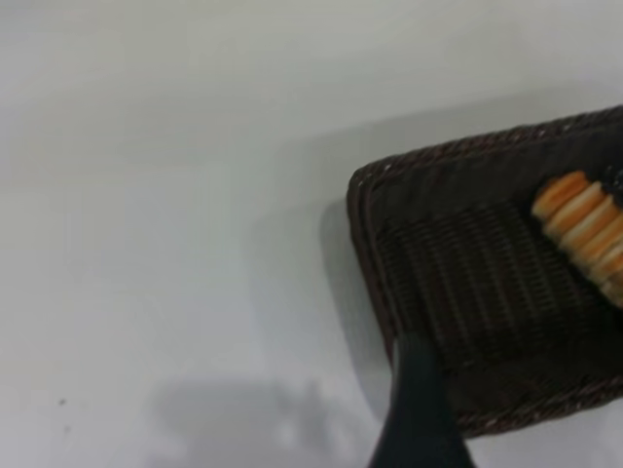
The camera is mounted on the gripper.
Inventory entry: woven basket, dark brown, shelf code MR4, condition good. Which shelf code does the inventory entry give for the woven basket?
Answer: The shelf code given is MR4.
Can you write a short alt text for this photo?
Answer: A dark woven basket with a ridged, golden-brown bread-like item inside, seen from above.
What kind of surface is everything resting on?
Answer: A plain white surface
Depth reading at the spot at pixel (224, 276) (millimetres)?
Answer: 495 millimeters
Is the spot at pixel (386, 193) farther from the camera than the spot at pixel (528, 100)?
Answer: no
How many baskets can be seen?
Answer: There is one basket in view.
